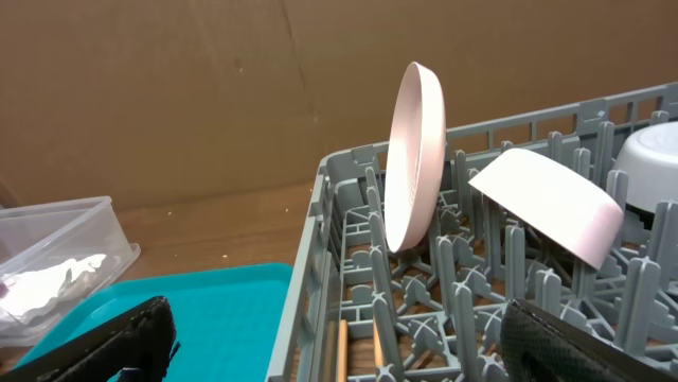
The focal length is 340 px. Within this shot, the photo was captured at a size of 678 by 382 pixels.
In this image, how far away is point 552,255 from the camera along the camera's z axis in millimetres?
306

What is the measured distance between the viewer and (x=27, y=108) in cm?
66.4

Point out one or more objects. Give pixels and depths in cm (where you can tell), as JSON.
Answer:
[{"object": "white plate", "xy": [412, 159]}, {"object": "grey rack", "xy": [313, 264], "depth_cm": 27.9}]

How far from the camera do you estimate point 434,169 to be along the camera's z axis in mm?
258

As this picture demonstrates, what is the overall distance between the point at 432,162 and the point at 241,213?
0.43 metres

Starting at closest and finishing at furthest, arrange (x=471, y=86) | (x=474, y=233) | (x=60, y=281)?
(x=474, y=233)
(x=60, y=281)
(x=471, y=86)

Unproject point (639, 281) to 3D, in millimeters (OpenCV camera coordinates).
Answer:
(179, 54, 201)

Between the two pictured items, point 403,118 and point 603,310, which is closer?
point 603,310

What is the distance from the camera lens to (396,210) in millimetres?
384

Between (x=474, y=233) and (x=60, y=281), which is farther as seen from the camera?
(x=60, y=281)

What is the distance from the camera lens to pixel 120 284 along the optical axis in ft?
1.49

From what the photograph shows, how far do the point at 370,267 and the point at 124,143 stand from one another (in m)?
0.57

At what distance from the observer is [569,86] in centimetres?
52.8

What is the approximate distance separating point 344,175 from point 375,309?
262 millimetres

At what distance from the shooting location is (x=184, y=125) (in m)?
0.64

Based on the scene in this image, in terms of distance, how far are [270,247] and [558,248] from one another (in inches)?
13.46

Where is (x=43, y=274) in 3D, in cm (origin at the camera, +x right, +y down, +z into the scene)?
(-35.9, 10.4, 41.9)

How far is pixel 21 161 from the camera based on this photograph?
0.73 metres
